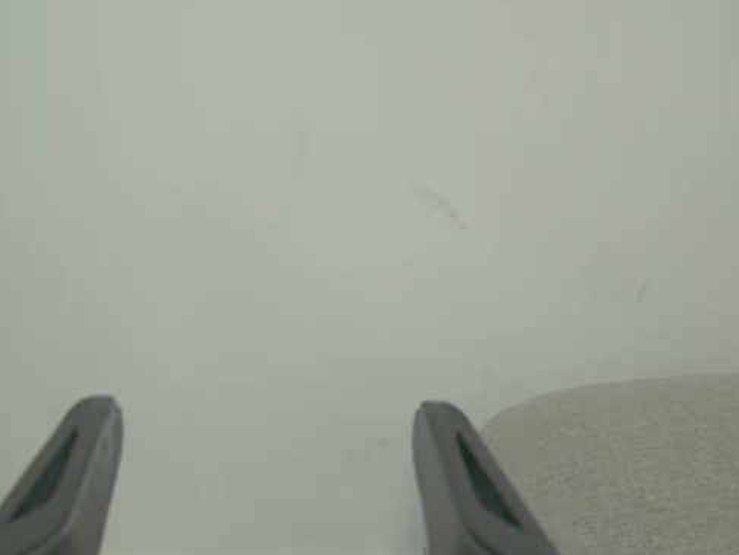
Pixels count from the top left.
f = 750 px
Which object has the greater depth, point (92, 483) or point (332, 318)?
point (332, 318)

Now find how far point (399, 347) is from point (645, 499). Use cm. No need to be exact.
30 cm

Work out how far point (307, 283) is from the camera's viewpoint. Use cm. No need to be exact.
63 cm

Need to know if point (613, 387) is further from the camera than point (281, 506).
no

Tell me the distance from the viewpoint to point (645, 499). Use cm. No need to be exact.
38 cm

